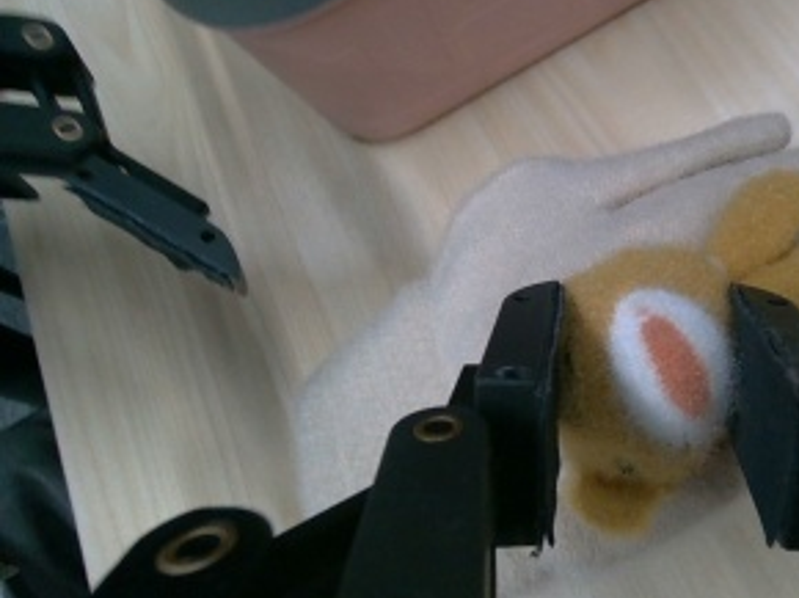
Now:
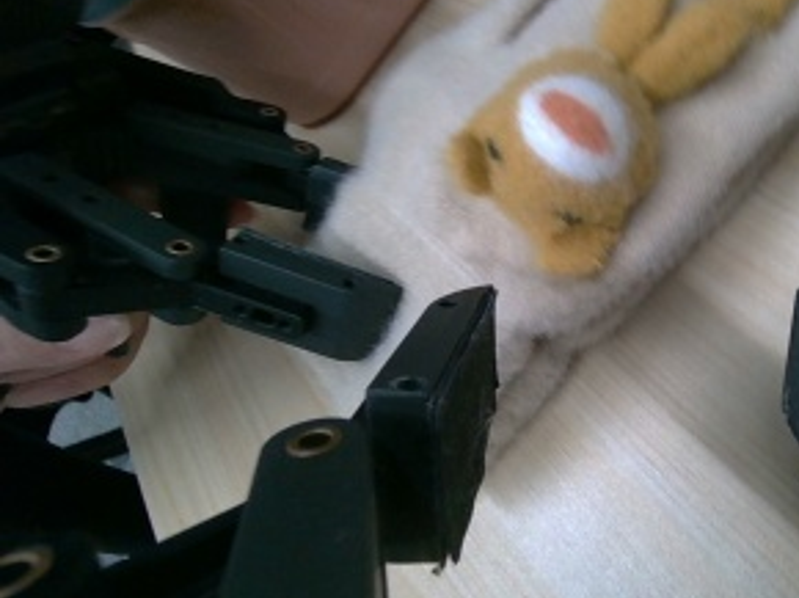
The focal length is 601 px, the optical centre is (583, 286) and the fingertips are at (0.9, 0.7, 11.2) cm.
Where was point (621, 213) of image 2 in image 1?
[688, 476]
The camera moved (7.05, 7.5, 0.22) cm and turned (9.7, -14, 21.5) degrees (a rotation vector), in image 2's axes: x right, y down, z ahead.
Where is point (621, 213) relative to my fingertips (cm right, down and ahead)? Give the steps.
Same point in image 1: (688, 476)
Lens distortion: small
With the camera's turn undone = (688, 476) rotated by (-9.7, 14, -21.5) degrees = (957, 526)
Parallax in x = 957 − 621 = 336 px
Pixels from centre = 957 − 583 = 374 px
Depth = (focal length × move right − pixels from centre × move ahead) ÷ parallax = (601 × 7.05 − 374 × 0.22) ÷ 336 = (4237.05 − 82.28) ÷ 336 = 4154.77 ÷ 336 = 12.4 cm
Right of the camera = (x − centre x) × depth ÷ focal length = (621 − 583) × 12.4 ÷ 601 = 0.8 cm
Down from the camera = (y − centre y) × depth ÷ focal length = (213 − 286) × 12.4 ÷ 601 = -1.5 cm
From the fingertips = (right, down, depth) − fingertips = (0.8, -1.5, 12.4) − (0.9, 0.7, 11.2) = (-0.1, -2.2, 1.2) cm
Between the fingers? no
